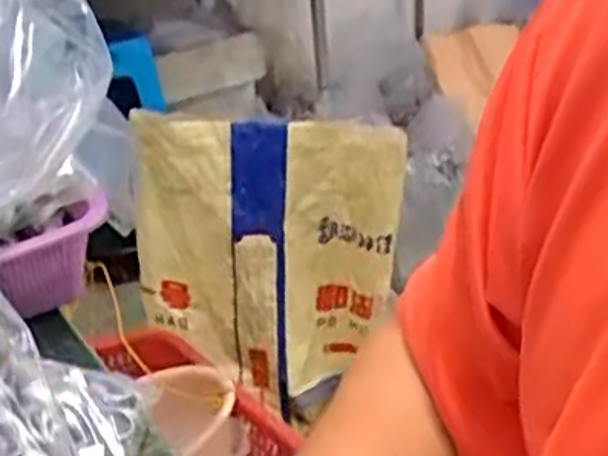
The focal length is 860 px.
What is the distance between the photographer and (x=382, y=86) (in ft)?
6.66

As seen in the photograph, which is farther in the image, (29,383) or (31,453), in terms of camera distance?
(29,383)

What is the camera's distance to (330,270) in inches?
43.96

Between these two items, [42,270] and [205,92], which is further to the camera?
[205,92]

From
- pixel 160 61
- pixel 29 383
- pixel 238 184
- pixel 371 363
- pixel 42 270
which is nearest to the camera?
pixel 371 363

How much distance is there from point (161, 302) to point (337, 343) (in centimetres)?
25.9

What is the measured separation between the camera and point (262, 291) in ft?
3.61

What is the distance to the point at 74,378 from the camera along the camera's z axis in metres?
0.49

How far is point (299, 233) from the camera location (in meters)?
1.08

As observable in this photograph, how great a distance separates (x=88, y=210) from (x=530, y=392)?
15.41 inches

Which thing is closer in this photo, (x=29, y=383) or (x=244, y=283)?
(x=29, y=383)

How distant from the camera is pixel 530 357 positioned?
25.5cm

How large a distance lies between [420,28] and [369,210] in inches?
49.09

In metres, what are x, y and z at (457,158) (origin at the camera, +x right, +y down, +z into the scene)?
(0.329, -0.150, 1.871)

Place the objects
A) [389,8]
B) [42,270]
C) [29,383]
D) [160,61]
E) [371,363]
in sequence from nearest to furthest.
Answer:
[371,363] < [29,383] < [42,270] < [160,61] < [389,8]

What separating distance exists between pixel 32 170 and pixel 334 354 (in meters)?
0.78

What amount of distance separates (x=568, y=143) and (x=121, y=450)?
0.31 m

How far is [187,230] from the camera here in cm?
108.7

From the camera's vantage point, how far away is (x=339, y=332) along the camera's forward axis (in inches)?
47.37

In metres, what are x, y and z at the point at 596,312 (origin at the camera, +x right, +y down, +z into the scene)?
(0.074, 0.022, 0.222)

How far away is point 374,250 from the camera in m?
1.12

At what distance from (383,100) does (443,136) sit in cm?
22.1

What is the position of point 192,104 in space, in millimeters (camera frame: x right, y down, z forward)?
(-224, -247, 1724)
